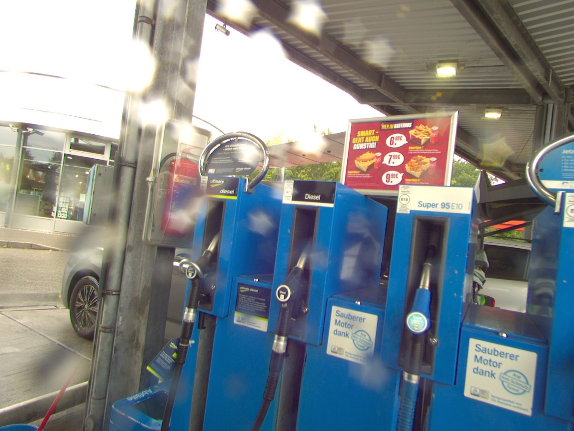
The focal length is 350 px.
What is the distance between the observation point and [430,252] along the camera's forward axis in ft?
5.98

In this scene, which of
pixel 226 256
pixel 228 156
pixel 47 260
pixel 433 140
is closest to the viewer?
pixel 433 140

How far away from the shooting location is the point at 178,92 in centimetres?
193

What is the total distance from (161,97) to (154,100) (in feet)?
0.16

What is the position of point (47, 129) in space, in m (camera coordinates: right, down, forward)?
(-8.80, -3.02, 13.05)

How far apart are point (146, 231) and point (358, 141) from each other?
1299mm

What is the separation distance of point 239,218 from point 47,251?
1016 centimetres

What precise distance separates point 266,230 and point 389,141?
618mm

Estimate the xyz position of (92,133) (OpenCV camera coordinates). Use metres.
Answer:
(-7.13, -2.87, 12.99)

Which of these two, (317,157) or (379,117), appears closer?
(379,117)

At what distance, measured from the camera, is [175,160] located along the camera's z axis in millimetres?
1760

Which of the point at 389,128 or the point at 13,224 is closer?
the point at 389,128

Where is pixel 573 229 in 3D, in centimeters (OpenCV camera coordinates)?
(98, 5, 121)

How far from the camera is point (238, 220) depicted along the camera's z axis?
1456mm

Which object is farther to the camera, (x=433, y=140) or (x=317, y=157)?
(x=317, y=157)

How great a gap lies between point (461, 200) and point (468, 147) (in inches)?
11.6

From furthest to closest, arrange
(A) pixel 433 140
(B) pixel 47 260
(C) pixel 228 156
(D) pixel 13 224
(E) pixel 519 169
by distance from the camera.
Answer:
(E) pixel 519 169
(D) pixel 13 224
(B) pixel 47 260
(C) pixel 228 156
(A) pixel 433 140

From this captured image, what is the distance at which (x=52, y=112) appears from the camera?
41.8 ft

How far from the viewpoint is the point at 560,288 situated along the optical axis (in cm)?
126

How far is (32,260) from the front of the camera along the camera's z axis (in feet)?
26.4

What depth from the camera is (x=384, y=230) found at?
1.61 metres

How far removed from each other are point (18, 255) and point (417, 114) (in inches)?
401

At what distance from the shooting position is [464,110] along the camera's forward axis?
1193 mm
